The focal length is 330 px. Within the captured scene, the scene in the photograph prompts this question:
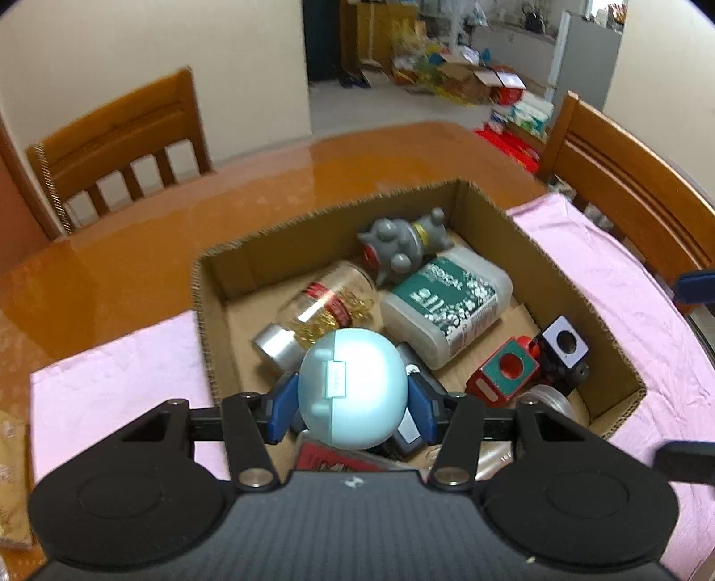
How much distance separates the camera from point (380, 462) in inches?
7.06

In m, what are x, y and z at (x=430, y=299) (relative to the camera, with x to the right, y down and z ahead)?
(0.053, -0.001, 0.227)

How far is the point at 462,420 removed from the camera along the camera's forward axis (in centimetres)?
8.7

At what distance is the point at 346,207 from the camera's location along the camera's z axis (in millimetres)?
269

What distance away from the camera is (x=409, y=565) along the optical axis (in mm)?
38

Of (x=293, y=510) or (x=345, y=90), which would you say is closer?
(x=293, y=510)

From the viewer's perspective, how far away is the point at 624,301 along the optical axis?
0.29 meters

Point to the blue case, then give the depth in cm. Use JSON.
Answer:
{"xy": [353, 385], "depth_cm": 13.6}

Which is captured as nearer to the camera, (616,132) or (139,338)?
(139,338)

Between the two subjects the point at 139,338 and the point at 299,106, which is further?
the point at 299,106

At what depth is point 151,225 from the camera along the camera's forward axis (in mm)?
373

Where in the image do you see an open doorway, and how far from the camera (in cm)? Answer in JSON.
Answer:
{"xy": [429, 58], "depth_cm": 263.8}

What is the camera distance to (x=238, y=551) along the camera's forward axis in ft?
0.13

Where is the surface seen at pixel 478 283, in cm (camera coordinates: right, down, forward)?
(9.0, -1.3, 22.9)

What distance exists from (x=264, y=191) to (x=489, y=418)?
391 mm

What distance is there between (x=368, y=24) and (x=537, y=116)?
2.37 m

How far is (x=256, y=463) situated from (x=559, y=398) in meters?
0.18

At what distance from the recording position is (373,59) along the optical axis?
9.647 ft

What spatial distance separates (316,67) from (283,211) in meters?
3.65
